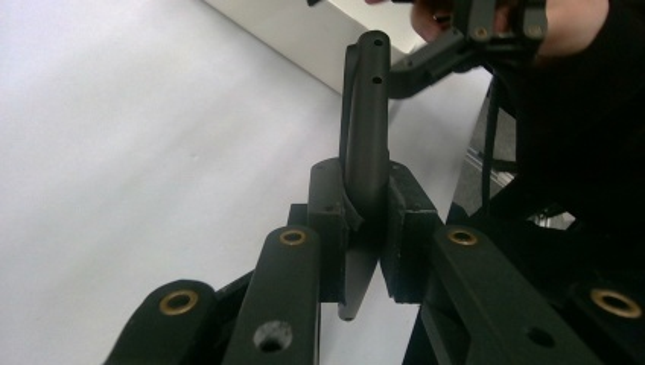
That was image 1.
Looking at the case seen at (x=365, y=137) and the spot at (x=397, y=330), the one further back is the spot at (x=397, y=330).
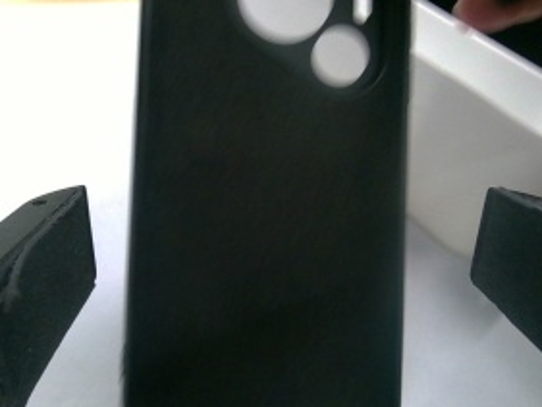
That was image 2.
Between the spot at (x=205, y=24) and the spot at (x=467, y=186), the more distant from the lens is the spot at (x=467, y=186).
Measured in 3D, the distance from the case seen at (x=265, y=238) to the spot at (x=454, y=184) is 7.2 in.
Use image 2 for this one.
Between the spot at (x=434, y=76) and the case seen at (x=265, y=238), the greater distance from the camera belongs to the spot at (x=434, y=76).
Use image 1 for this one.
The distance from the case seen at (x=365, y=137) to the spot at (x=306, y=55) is 11.4 in.
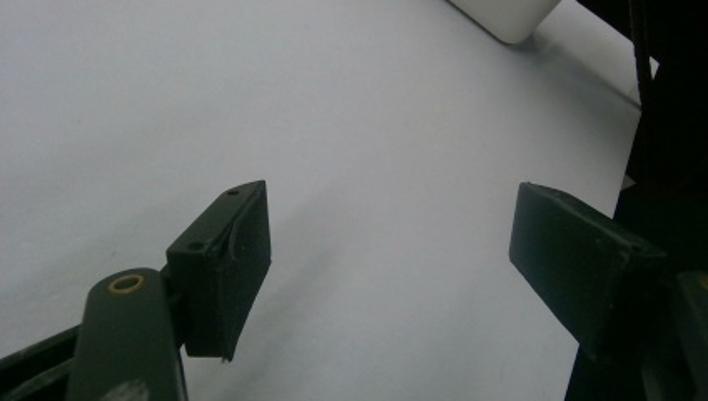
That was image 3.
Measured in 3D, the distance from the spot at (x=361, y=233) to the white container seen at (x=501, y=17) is 10.2 in.
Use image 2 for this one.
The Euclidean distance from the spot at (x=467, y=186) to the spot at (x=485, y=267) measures 6.6 in.
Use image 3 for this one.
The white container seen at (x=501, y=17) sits 12.5 in from the camera.
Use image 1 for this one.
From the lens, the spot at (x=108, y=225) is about 9.5 in away.
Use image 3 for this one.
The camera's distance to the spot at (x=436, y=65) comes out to 11.1 in.
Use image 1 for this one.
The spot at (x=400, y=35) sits 14.5 in from the camera.
